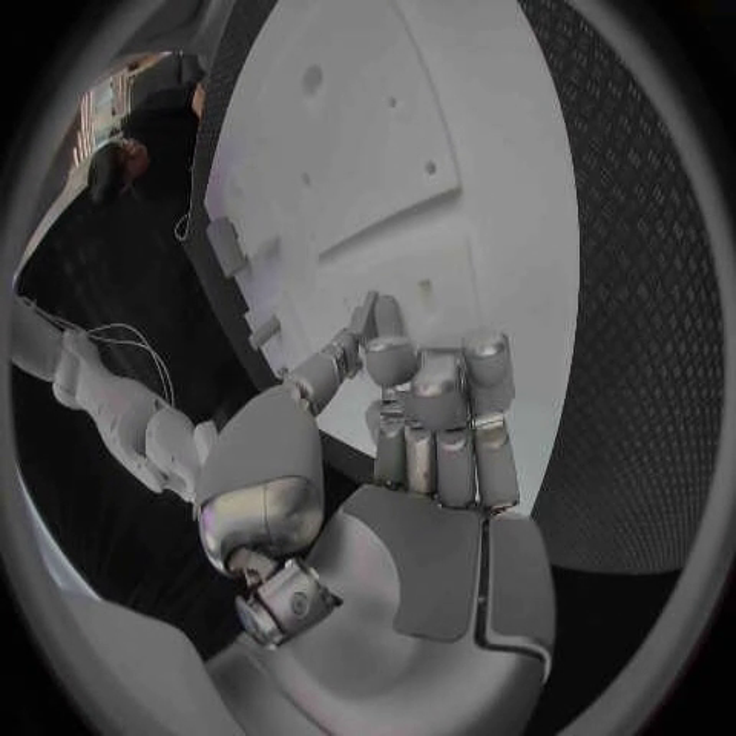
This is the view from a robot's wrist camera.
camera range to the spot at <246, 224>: 16.2 centimetres
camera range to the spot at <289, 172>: 11.8 centimetres
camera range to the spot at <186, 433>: 24.0 centimetres
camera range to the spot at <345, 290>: 14.3 centimetres
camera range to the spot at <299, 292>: 18.6 centimetres
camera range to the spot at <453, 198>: 8.1 centimetres
